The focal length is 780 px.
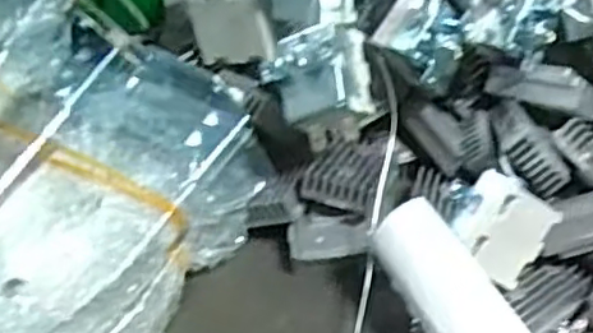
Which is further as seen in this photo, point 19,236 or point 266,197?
point 266,197

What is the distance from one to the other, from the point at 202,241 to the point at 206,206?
2.1cm

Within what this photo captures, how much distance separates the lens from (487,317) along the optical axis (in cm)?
25.9

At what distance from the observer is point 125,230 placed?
29.6cm

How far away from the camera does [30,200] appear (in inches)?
12.40

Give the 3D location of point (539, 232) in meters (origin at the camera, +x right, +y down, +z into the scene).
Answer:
(0.092, 0.025, 0.283)

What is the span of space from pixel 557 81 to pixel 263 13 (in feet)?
0.42

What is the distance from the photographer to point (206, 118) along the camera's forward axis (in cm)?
32.0

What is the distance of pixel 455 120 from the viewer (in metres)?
0.36

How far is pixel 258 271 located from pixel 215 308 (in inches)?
1.00

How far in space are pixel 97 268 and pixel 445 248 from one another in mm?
126

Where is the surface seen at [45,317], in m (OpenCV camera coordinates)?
(-0.086, 0.053, 0.281)

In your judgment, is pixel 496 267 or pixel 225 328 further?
pixel 225 328

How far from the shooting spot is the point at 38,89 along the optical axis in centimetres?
33.6

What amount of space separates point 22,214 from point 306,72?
0.12 metres

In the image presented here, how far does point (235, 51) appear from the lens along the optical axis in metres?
0.36

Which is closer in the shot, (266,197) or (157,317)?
(157,317)

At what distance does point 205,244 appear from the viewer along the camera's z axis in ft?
1.07

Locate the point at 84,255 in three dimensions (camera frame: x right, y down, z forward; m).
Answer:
(-0.076, 0.033, 0.294)

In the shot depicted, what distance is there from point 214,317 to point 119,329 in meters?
0.04

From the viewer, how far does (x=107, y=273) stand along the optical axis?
0.955 feet
